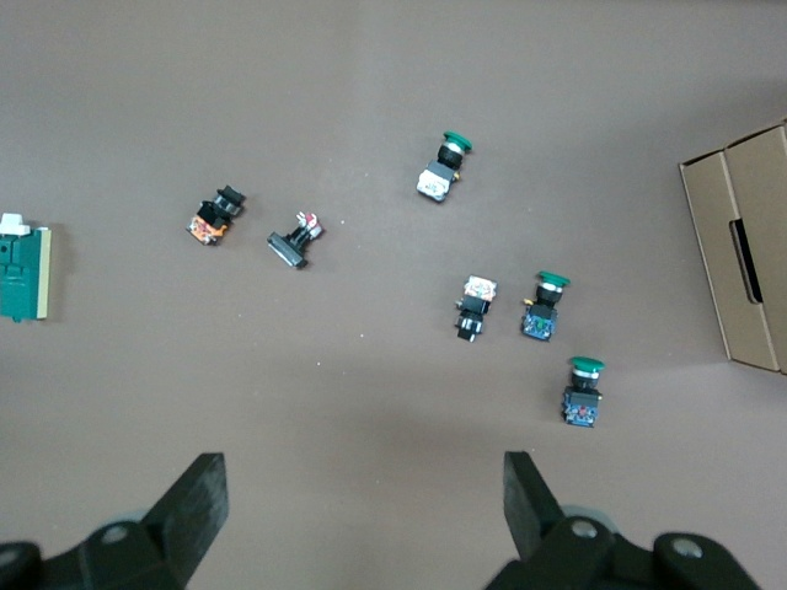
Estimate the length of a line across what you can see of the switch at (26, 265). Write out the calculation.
Real span ≈ 12.4 cm
Edge pixels: (26, 225), (26, 320)
Span in pixels = 320 - 225 = 95 px
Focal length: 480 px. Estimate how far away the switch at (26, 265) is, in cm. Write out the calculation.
Depth = focal length × real span / span in pixels = 480 × 12.4 / 95 = 62.7 cm
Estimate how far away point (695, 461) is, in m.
0.570
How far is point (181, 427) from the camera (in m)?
0.636
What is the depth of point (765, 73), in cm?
54.2
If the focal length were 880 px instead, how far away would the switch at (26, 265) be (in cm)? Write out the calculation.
Depth = focal length × real span / span in pixels = 880 × 12.4 / 95 = 114.9 cm
